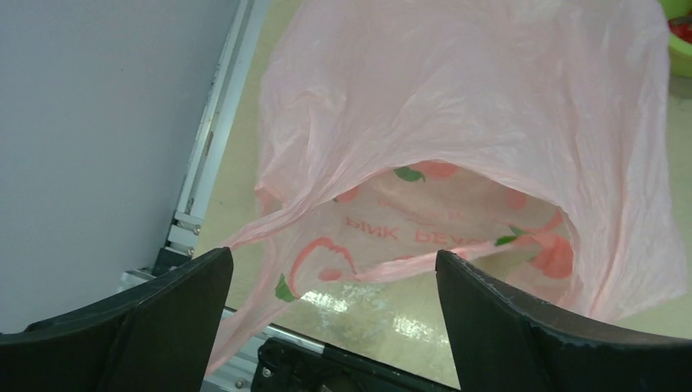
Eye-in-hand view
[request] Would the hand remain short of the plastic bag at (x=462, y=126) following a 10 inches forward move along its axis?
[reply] no
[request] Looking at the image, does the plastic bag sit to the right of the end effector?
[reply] yes
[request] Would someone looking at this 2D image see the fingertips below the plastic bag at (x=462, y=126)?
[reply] yes
